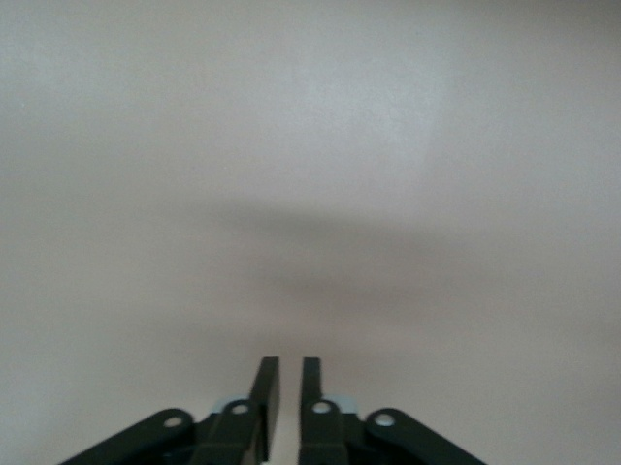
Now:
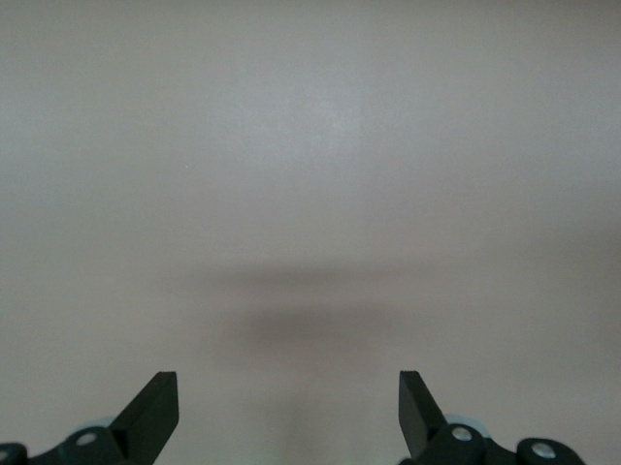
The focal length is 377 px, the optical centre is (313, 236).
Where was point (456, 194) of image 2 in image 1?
[518, 255]
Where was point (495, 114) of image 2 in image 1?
[586, 175]
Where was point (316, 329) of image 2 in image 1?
[332, 365]
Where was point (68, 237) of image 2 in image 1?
[88, 221]
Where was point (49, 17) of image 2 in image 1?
out of view
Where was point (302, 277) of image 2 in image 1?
[328, 310]
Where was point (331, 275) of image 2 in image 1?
[360, 314]
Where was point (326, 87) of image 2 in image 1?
[397, 110]
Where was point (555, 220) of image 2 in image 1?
out of view
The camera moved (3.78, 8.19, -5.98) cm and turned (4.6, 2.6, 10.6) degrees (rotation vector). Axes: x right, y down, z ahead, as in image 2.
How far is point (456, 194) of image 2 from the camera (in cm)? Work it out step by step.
In image 1: (518, 255)
Lens distortion: small
Corrected for the turn = (518, 255) rotated by (-4.6, -2.6, -10.6) degrees = (500, 249)
Shift in y = 249 - 194 = 55 px
Pixels from centre = 249 - 236 = 13 px
Depth = (focal length × move down - pixels from centre × move ahead) / shift = (377 × 8.19 - 13 × (-5.98)) / 55 = (3087.63 - (-77.74)) / 55 = 3165.37 / 55 = 57.6 cm
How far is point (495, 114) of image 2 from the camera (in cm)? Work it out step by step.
In image 1: (586, 175)
Lens distortion: small
Corrected for the turn = (586, 175) rotated by (-4.6, -2.6, -10.6) degrees = (545, 162)
Shift in x = 545 - 495 = 50 px
Pixels from centre = 545 - 313 = 232 px
Depth = (focal length × move right - pixels from centre × move ahead) / shift = (377 × 3.78 - 232 × (-5.98)) / 50 = (1425.06 - (-1387.36)) / 50 = 2812.42 / 50 = 56.2 cm
